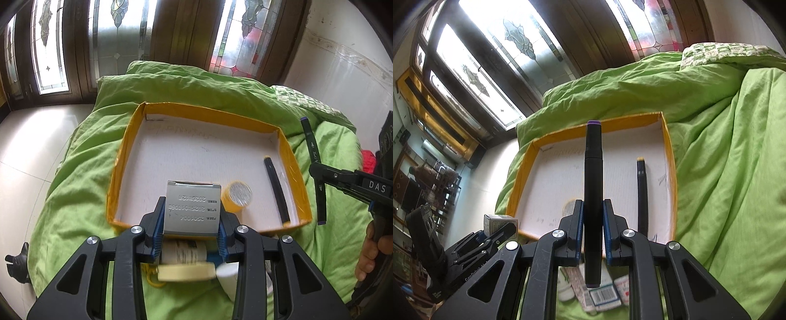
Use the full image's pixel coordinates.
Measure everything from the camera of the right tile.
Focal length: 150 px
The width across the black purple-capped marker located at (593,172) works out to 0.014 metres.
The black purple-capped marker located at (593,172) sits 0.114 metres from the camera.
